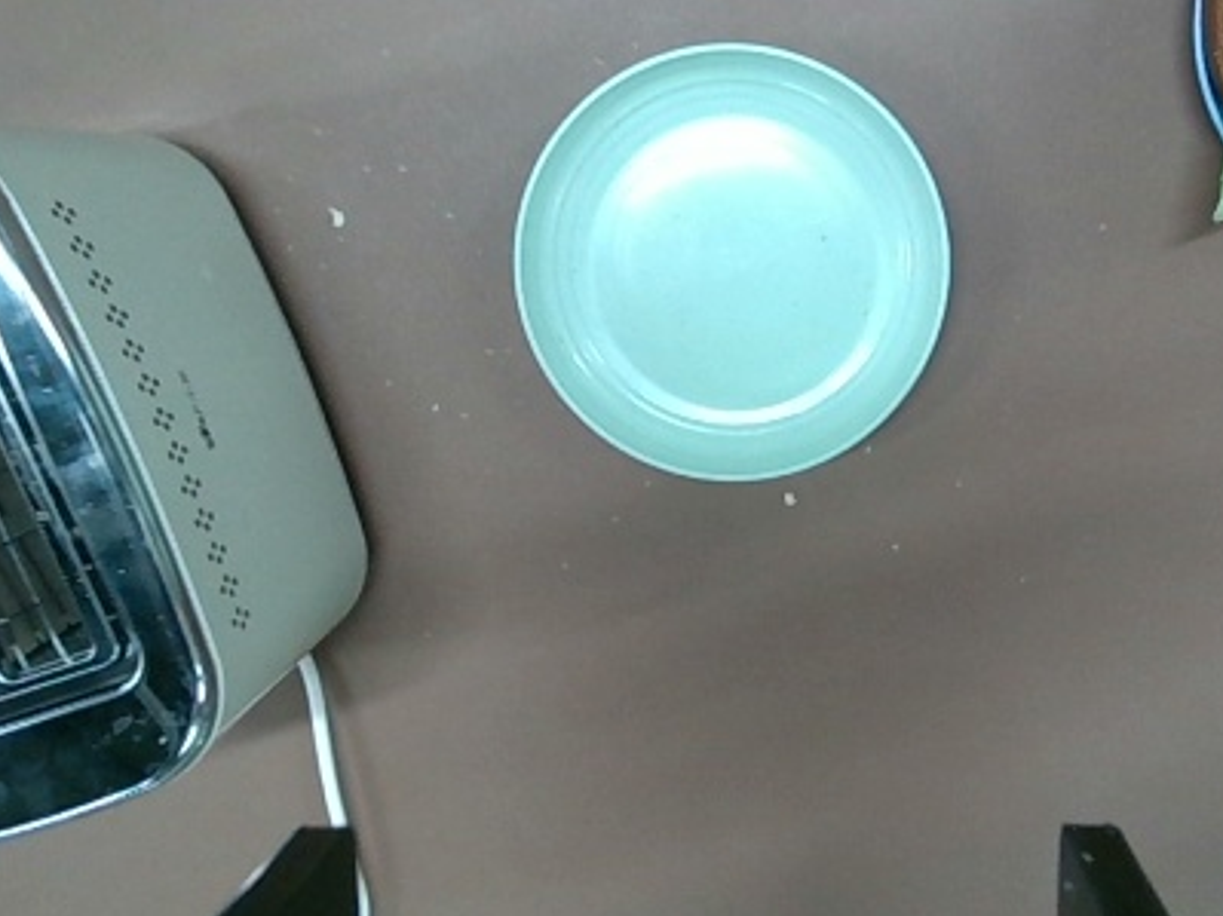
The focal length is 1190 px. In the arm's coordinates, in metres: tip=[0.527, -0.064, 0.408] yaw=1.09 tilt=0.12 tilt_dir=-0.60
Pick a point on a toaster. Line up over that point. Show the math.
Toaster: at (47, 341)
Spot straight below the gripper: (779, 352)
Offset right in the picture ≈ -0.236 m
Offset up in the picture ≈ 0.038 m
Picture right, in the arm's axes = (cos(yaw), sin(yaw)) = (cos(1.09), sin(1.09)) = (0.462, 0.887)
Picture up, in the arm's axes = (-sin(yaw), cos(yaw)) = (-0.887, 0.462)
Move = offset right * picture right + offset up * picture up = -0.236 * (0.462, 0.887) + 0.038 * (-0.887, 0.462) = (-0.143, -0.192) m
Goal = tip + move = (0.527, -0.064) + (-0.143, -0.192) = (0.384, -0.256) m
Length of the move = sqrt((-0.143)^2 + (-0.192)^2) = 0.239 m
Lined up to begin with (within 0.02 m)? 0.239 >= 0.02, so no
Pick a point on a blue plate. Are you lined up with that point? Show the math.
Blue plate: at (734, 234)
Spot straight below the gripper: (779, 352)
Offset right in the picture ≈ -0.020 m
Offset up in the picture ≈ 0.056 m
Picture right, in the arm's axes = (cos(yaw), sin(yaw)) = (cos(1.09), sin(1.09)) = (0.462, 0.887)
Picture up, in the arm's axes = (-sin(yaw), cos(yaw)) = (-0.887, 0.462)
Move = offset right * picture right + offset up * picture up = -0.020 * (0.462, 0.887) + 0.056 * (-0.887, 0.462) = (-0.059, 0.008) m
Goal = tip + move = (0.527, -0.064) + (-0.059, 0.008) = (0.468, -0.056) m
Length of the move = sqrt((-0.059)^2 + 0.008^2) = 0.060 m
Lined up (within 0.02 m)? 0.060 >= 0.02, so no
